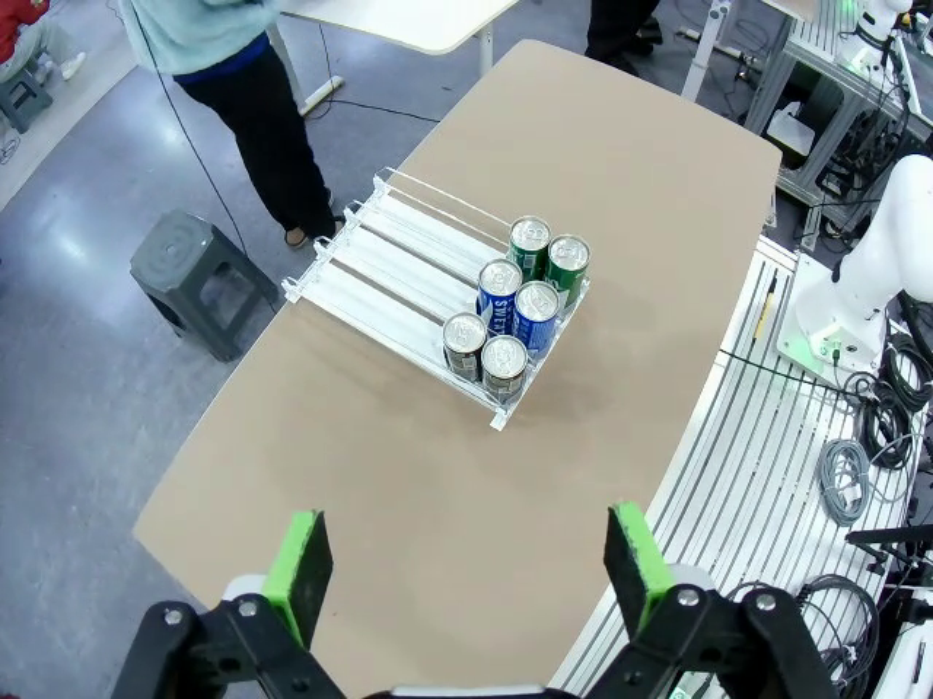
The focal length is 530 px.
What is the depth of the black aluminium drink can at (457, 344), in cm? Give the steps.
Actual size ≈ 4.3 cm
Endpoints: (444, 342), (481, 348)
Apparent size = √((481 - 444)² + (348 - 342)²) = 37 px
Depth = focal length × actual size / apparent size = 530 × 4.3 / 37 = 61.6 cm
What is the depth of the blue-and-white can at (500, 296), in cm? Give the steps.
Actual size ≈ 4.2 cm
Endpoints: (479, 295), (515, 298)
Apparent size = √((515 - 479)² + (298 - 295)²) = 36 px
Depth = focal length × actual size / apparent size = 530 × 4.2 / 36 = 61.8 cm
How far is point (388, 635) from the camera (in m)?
0.590
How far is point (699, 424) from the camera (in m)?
0.817
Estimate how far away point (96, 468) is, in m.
1.559
